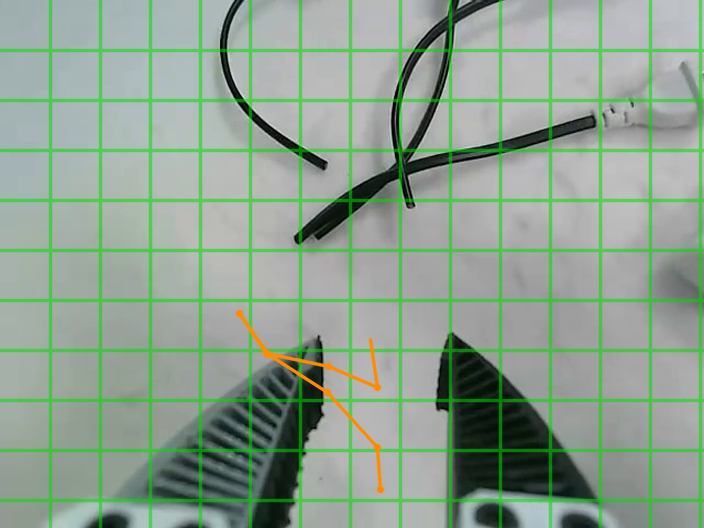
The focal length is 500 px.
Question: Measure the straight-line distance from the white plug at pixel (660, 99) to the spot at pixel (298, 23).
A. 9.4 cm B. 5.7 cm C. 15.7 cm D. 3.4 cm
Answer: C

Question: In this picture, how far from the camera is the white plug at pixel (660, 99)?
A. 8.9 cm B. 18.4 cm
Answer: B

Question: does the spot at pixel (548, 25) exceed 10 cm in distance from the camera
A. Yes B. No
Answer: A

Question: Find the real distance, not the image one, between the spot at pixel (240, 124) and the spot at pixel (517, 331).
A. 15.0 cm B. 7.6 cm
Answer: A

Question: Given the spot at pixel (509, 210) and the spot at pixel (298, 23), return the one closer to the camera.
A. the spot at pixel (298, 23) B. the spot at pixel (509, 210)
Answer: B

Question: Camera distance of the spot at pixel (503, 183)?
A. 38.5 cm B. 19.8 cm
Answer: B

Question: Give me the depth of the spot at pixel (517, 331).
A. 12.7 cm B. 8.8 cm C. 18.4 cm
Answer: C

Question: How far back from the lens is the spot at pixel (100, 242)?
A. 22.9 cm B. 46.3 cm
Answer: A

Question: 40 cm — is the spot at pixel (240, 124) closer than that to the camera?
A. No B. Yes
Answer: B

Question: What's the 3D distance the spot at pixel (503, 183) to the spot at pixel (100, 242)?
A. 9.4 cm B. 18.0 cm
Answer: B

